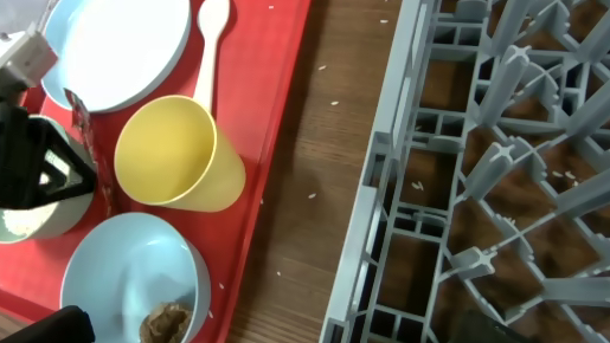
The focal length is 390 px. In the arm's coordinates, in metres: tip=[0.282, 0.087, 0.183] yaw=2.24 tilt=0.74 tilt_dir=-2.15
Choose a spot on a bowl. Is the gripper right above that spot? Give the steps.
Bowl: pixel (137, 269)
Going straight down, the gripper lands at: (326, 310)
Offset right in the picture ~ -0.172 m
Offset up in the picture ~ 0.025 m
Picture right, in the arm's axes = (cos(yaw), sin(yaw)) = (cos(2.24), sin(2.24)) = (-0.620, 0.784)
Picture up, in the arm's axes = (-sin(yaw), cos(yaw)) = (-0.784, -0.620)
Move = offset right * picture right + offset up * picture up = -0.172 * (-0.620, 0.784) + 0.025 * (-0.784, -0.620) = (0.087, -0.150) m
New position = tip + move = (0.282, 0.087) + (0.087, -0.150) = (0.369, -0.063) m
Length of the move = sqrt(0.087**2 + (-0.150)**2) = 0.173 m
Lined up (within 0.02 m)? 0.173 >= 0.02, so no
